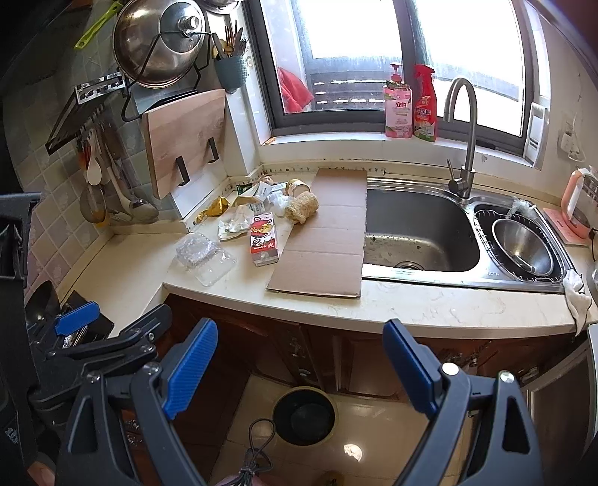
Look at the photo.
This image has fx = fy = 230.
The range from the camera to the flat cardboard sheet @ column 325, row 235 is forty-nine centimetres.
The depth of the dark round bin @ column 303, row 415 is eighty-three centimetres.
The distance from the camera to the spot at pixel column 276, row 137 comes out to eighty-two centimetres.
